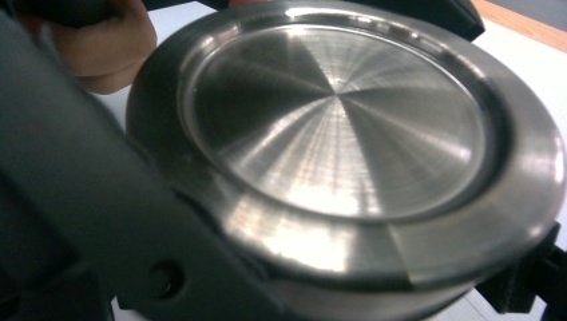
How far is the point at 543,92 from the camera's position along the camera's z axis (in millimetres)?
277

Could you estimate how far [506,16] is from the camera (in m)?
0.407

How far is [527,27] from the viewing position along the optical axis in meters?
0.386

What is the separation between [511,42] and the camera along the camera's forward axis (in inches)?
13.14

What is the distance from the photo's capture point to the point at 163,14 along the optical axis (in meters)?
0.402
